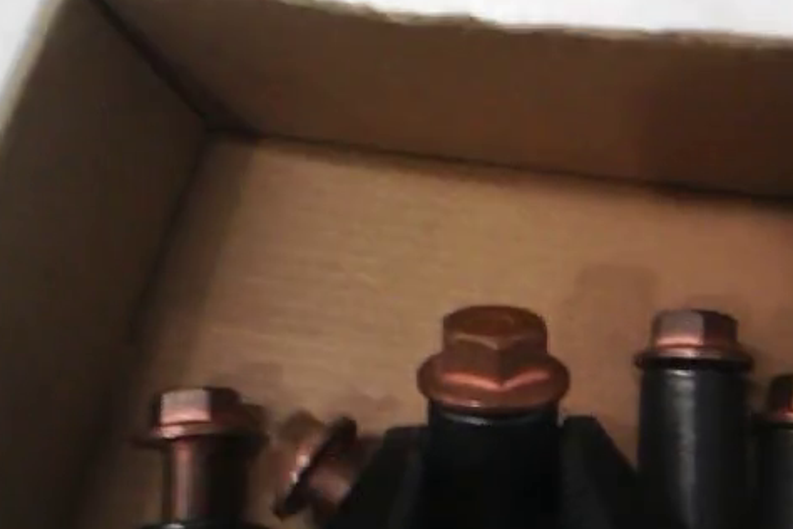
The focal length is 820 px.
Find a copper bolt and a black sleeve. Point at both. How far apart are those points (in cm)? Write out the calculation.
Copper bolt: pixel (494, 359), depth ≈ 9.6 cm
Black sleeve: pixel (494, 516), depth ≈ 10.0 cm
Difference in the image plane ≈ 1.9 cm
Depth difference = 10.0 - 9.6 = 0.4 cm
Straight-line distance = √(difference in the image plane² + depth difference²) = √(1.9² + 0.4²) = 1.9 cm
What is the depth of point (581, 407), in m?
0.140
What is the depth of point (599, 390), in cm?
14.1
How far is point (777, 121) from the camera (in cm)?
13.0
